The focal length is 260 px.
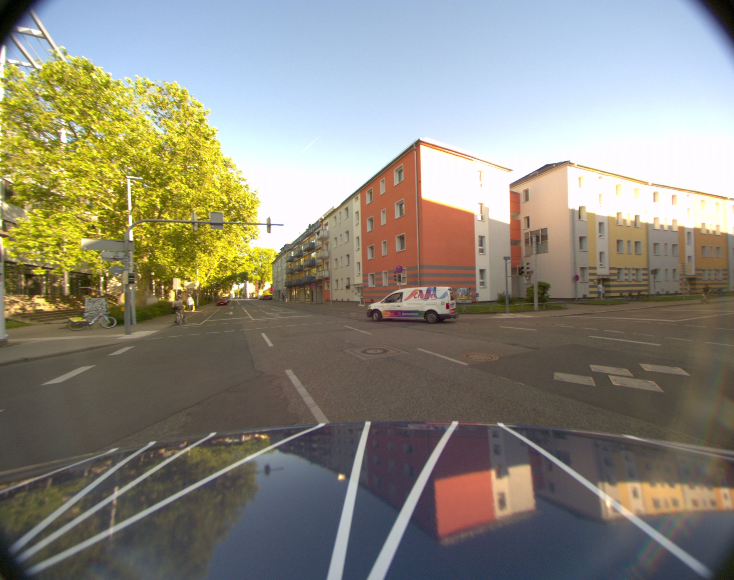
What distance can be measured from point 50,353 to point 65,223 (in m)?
10.1

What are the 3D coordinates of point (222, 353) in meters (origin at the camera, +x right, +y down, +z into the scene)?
(-4.35, 1.79, 7.66)

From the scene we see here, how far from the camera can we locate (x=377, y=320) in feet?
51.4

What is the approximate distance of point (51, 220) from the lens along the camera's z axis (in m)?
14.0

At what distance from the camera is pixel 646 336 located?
8617mm

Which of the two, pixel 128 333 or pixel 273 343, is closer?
pixel 273 343

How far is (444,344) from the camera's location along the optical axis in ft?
26.0

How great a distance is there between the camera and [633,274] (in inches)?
1025

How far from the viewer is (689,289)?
30.4 metres

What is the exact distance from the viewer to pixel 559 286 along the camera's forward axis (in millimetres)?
23183

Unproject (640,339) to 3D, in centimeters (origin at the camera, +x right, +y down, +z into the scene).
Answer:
(865, 146, 818)

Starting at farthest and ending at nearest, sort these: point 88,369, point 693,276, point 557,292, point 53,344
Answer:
point 693,276
point 557,292
point 53,344
point 88,369

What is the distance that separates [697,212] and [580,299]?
23.5m

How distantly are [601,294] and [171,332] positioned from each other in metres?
33.6

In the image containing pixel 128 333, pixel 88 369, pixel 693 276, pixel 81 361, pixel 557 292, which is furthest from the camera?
pixel 693 276

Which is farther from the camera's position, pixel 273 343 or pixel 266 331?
pixel 266 331

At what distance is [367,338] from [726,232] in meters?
51.6

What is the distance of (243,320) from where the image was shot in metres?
17.8

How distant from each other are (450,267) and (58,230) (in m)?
23.5

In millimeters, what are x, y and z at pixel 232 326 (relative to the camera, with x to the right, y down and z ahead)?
(-7740, 1885, 14641)

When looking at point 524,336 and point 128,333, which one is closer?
point 524,336

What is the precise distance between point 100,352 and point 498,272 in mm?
24665

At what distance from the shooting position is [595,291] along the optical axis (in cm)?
2354
